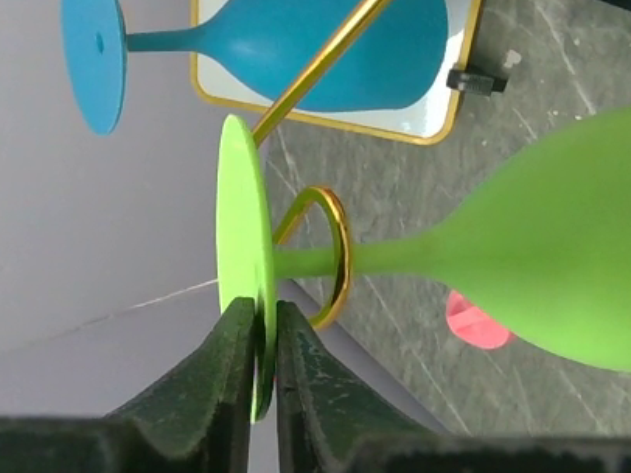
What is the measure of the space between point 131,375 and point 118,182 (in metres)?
0.195

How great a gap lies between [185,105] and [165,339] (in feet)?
0.825

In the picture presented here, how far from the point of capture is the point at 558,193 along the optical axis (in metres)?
0.157

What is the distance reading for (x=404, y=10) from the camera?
28.7 centimetres

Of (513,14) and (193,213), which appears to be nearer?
(513,14)

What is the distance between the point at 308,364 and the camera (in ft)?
0.332

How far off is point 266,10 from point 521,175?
154 millimetres

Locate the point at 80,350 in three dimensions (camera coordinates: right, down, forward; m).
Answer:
(-0.247, 0.120, 0.621)

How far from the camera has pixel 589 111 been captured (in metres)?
0.389

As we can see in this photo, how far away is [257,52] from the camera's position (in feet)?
0.895

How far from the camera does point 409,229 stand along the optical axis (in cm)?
54.2

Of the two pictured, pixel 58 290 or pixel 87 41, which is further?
pixel 58 290

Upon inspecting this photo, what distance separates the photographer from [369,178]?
568mm

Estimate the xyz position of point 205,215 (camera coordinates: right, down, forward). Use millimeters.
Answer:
(-126, -24, 691)

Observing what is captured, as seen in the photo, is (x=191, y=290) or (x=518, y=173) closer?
(x=518, y=173)

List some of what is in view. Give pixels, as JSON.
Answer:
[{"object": "green wine glass", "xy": [613, 241]}]

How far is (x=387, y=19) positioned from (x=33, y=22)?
331 mm

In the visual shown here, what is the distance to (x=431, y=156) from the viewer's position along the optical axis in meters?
0.500
